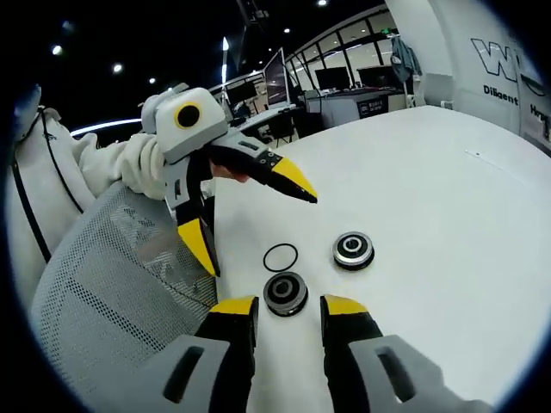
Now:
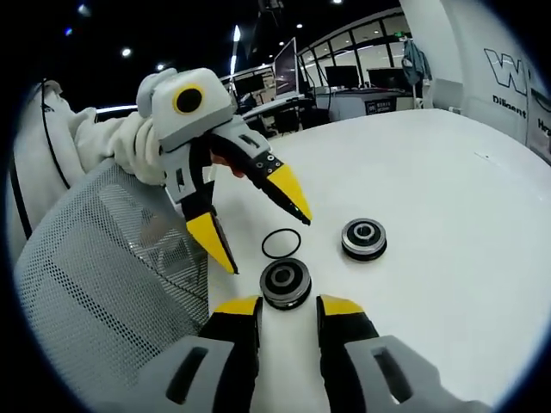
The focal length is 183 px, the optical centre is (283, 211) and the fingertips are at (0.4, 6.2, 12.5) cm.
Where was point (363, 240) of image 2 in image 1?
[352, 252]
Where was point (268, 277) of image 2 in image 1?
[269, 289]
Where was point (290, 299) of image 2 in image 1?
[290, 307]
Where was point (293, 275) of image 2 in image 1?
[291, 287]
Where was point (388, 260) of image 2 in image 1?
[376, 268]
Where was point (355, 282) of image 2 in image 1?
[349, 289]
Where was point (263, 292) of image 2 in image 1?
[267, 303]
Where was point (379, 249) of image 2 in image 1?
[367, 259]
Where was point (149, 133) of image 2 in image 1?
[153, 151]
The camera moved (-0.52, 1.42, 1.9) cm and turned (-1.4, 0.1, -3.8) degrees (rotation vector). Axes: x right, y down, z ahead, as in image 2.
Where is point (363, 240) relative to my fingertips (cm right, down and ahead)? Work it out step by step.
Same point in image 1: (352, 252)
Lens distortion: too large to triangulate
Depth ≈ 14.5 cm
Right of the camera ≈ 6.9 cm
Down from the camera ≈ 2.5 cm
Offset = (right, down, depth) − fingertips = (6.9, 2.5, 14.5) − (0.4, 6.2, 12.5) = (6.5, -3.7, 2.0) cm
Would the fingertips close on that exact spot? no
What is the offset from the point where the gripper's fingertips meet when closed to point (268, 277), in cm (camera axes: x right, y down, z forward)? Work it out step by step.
Same point in image 1: (269, 289)
Lens distortion: small
Without the rotation = (269, 289) rotated by (1.4, -0.1, 3.8) degrees = (264, 283)
Parallax in y = 283 − 277 = 6 px, too small to triangulate
Depth ≈ 14.3 cm
Right of the camera ≈ -1.3 cm
Down from the camera ≈ 5.4 cm
Offset = (right, down, depth) − fingertips = (-1.3, 5.4, 14.3) − (0.4, 6.2, 12.5) = (-1.7, -0.8, 1.8) cm
Would the fingertips close on that exact spot? no
